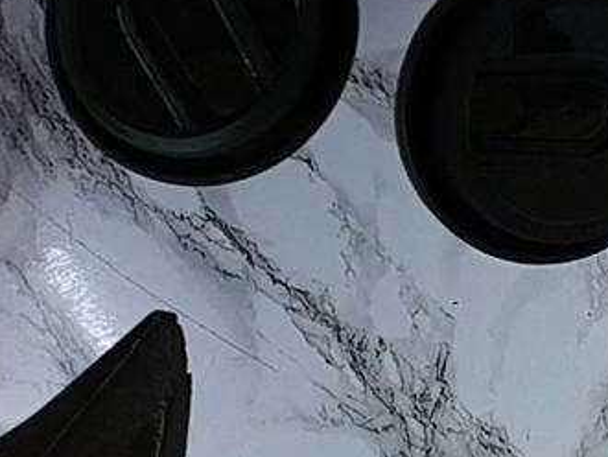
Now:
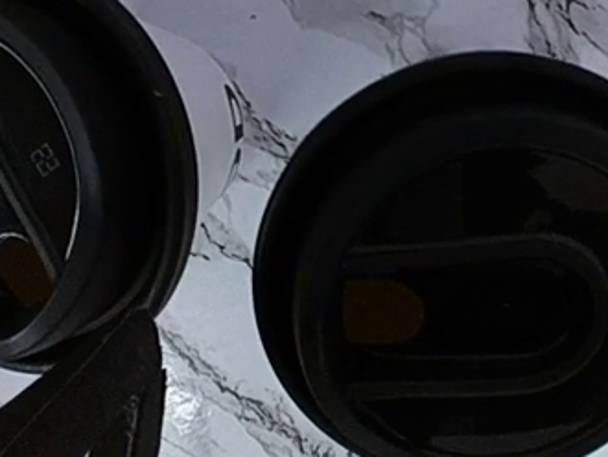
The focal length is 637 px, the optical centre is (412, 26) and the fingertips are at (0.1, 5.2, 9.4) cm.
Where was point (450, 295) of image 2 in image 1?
[540, 98]
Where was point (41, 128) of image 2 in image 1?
out of view
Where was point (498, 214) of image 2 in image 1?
[568, 46]
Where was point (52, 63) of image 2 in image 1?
out of view
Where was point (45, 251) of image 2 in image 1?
[258, 65]
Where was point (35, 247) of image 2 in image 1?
[248, 65]
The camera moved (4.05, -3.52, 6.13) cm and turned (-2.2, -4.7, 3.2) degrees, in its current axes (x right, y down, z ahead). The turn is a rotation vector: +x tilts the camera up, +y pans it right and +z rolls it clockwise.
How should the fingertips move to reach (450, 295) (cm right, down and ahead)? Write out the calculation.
Match in image 1: (540, 98)
Lens distortion: large, but it mostly cancels out here
Corrected for the turn = (540, 98) rotated by (2.2, 4.7, -3.2) degrees = (598, 66)
Disparity in y = 66 - 295 = -229 px
Pixels from centre = 66 - 26 = 40 px
Depth = (focal length * move down - pixels from centre * move ahead) / disparity = (637 * (-3.52) - 40 * 6.13) / (-229) = (-2242.24 - 245.2) / (-229) = -2487.44 / (-229) = 10.9 cm
Right of the camera ≈ 0.7 cm
Down from the camera ≈ 4.9 cm
Offset = (right, down, depth) - fingertips = (0.7, 4.9, 10.9) - (0.1, 5.2, 9.4) = (0.6, -0.3, 1.5) cm
Between the fingers? maybe
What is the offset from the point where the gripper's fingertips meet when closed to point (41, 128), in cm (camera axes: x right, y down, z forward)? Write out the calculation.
Match in image 1: out of view, so can't triangulate
Estimated depth ≈ 9.7 cm
Right of the camera ≈ -6.5 cm
Down from the camera ≈ 1.8 cm
Offset = (right, down, depth) - fingertips = (-6.5, 1.8, 9.7) - (0.1, 5.2, 9.4) = (-6.6, -3.4, 0.3) cm
Between the fingers? no
